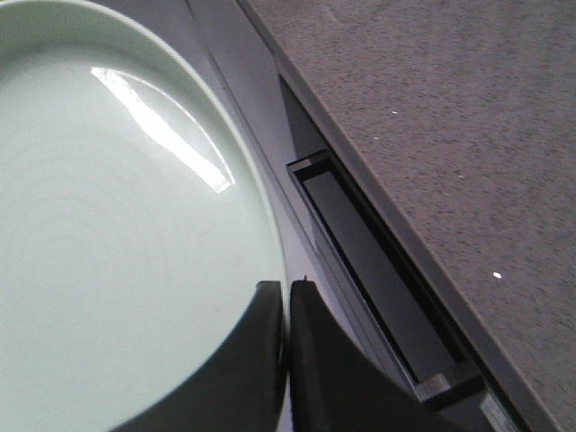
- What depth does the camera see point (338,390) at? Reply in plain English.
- The estimated depth of point (338,390) from the camera is 69 millimetres.
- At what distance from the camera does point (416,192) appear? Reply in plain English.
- Along the camera's viewing axis, point (416,192) is 434 millimetres out.
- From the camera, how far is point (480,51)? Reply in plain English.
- By my estimate, point (480,51) is 556 millimetres from the camera.
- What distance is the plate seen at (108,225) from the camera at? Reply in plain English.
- The depth of the plate seen at (108,225) is 163 millimetres.
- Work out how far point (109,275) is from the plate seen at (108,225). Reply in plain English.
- Straight-line distance, point (109,275) to the plate seen at (108,225): 18 millimetres.
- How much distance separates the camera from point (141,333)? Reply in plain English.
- The range from the camera to point (141,333) is 158 millimetres.
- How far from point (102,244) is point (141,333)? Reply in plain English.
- In the real scene, point (141,333) and point (102,244) are separated by 35 millimetres, point to point.
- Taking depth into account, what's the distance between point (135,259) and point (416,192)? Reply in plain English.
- The real-world distance between point (135,259) and point (416,192) is approximately 329 millimetres.
